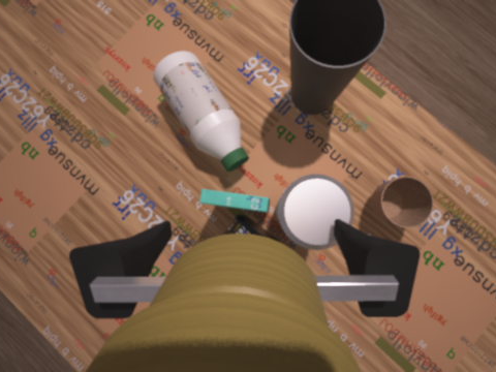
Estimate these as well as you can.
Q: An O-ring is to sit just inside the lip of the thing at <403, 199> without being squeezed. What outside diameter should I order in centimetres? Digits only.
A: 5.0
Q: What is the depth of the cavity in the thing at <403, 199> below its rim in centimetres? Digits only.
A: 4.4
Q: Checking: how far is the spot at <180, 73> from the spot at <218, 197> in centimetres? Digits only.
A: 14.5
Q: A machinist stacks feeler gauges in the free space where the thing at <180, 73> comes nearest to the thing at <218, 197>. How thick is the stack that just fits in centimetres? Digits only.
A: 2.5
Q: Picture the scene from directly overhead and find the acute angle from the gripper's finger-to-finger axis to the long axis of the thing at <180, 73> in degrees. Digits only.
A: 57
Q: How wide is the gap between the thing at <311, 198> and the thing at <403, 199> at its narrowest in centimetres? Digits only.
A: 5.4
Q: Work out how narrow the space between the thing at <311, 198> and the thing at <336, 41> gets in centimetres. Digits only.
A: 8.6
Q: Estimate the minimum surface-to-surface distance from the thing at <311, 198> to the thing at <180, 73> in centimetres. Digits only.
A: 5.6
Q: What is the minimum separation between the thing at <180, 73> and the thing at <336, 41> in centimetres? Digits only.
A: 7.0
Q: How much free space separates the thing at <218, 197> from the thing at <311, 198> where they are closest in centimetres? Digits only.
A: 0.9
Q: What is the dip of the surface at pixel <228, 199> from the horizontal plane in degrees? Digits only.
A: 0
